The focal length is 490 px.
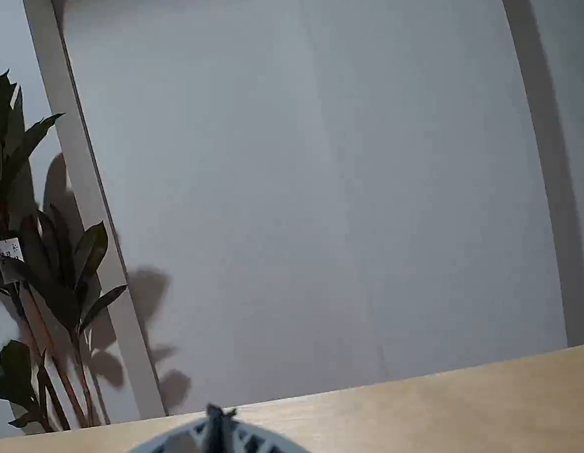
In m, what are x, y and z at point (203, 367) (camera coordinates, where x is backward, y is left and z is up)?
(-1.625, 0.299, -0.487)

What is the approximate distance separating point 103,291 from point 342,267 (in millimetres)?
777

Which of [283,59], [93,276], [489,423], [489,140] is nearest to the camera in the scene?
[489,423]

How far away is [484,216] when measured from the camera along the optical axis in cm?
133.4

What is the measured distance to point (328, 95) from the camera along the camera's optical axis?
1347 millimetres

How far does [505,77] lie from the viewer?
4.275ft

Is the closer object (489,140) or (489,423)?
(489,423)

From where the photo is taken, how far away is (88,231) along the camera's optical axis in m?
1.34

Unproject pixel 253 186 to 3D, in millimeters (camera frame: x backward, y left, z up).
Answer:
(-1565, 116, 131)

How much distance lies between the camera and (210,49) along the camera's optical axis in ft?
5.07

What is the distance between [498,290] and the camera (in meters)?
1.34

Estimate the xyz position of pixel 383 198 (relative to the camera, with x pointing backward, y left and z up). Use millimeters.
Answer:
(-1355, -250, 78)

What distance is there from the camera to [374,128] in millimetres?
1345

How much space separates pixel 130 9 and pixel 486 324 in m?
1.46

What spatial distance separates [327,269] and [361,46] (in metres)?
0.65

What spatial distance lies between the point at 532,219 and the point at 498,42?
467 millimetres

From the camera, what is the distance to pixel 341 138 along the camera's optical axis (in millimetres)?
1353

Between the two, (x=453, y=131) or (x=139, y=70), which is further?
(x=139, y=70)

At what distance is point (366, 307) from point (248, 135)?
659 millimetres

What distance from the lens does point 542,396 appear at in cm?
34.9

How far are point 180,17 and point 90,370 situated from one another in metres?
1.18

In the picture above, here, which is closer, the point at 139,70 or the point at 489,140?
the point at 489,140

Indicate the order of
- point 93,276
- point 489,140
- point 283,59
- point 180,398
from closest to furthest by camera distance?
1. point 489,140
2. point 93,276
3. point 283,59
4. point 180,398
